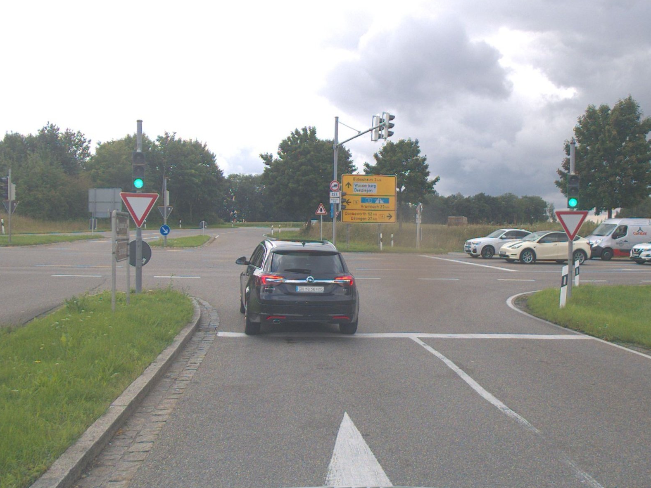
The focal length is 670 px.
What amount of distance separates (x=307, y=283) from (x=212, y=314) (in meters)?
4.04

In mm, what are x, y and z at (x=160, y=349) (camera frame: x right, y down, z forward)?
(-2030, 1234, 8244)

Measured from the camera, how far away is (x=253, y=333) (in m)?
10.6

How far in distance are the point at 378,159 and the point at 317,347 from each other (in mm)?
48326

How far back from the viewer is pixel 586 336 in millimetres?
11109

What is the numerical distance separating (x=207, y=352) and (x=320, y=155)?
62.9 metres

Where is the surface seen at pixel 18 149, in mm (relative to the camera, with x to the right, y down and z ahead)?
(-35272, -10385, 77156)

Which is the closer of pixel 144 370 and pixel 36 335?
pixel 144 370

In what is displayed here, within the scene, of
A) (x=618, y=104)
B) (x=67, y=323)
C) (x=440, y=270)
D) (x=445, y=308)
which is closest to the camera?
(x=67, y=323)

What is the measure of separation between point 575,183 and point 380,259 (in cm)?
2534

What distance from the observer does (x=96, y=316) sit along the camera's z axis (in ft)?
33.4

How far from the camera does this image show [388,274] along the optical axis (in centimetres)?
2431

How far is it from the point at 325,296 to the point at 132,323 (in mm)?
2767

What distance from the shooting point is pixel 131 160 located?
256 ft

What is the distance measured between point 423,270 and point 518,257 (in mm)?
8635

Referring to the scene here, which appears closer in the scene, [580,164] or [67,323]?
[67,323]

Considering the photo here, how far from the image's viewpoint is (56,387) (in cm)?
592

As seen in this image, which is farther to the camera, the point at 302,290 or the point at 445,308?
the point at 445,308

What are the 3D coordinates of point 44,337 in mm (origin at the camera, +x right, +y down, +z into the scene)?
(-3411, 1080, 8167)

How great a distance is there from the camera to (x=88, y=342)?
26.1 feet

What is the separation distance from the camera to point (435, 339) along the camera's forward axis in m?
10.5

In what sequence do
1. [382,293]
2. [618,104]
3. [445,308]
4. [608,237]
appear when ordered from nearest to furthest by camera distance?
[445,308] < [382,293] < [608,237] < [618,104]

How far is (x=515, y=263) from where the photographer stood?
32.2 m
